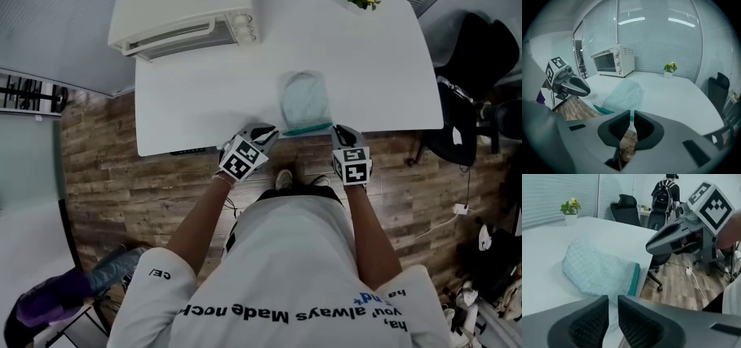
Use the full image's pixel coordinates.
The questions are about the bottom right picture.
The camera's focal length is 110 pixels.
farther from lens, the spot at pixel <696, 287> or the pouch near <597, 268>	The spot at pixel <696, 287>.
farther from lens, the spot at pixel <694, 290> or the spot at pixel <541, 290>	The spot at pixel <694, 290>.
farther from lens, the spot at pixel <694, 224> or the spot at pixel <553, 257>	The spot at pixel <553, 257>.
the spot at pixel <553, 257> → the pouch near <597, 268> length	15.5 centimeters.
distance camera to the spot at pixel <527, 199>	31.3 centimeters.
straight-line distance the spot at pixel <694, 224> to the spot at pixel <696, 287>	165.6 centimeters.
